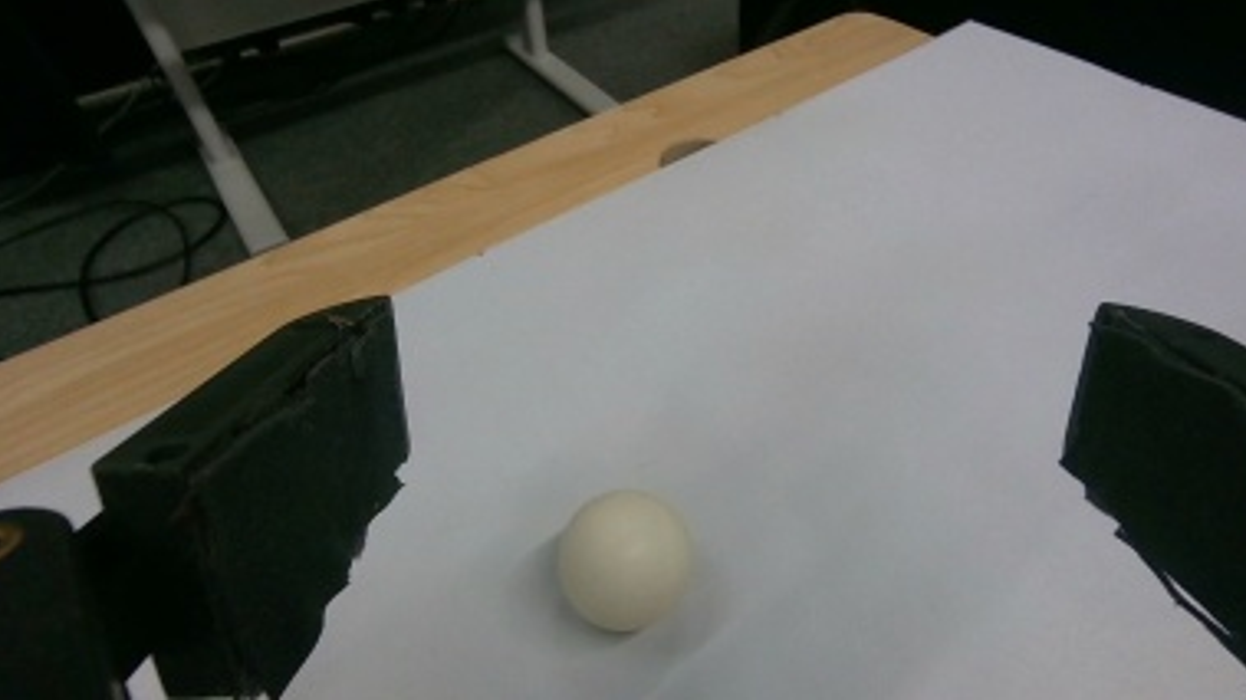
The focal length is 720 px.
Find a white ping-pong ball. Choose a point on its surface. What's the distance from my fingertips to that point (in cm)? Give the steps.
Where the fingertips would meet: pixel (731, 354), depth ≈ 11.4 cm
White ping-pong ball: pixel (626, 540), depth ≈ 19.8 cm
Ahead = object depth - fingertip depth = 19.8 - 11.4 = 8.4 cm
Right of the fingertips ≈ -2.2 cm
Down from the fingertips ≈ 5.7 cm
Total distance = √(ahead² + right² + down²) = √(8.4² + (-2.2)² + 5.7²) = 10.4 cm
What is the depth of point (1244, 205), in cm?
36.1
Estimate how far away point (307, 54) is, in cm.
184.5
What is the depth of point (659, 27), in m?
1.950
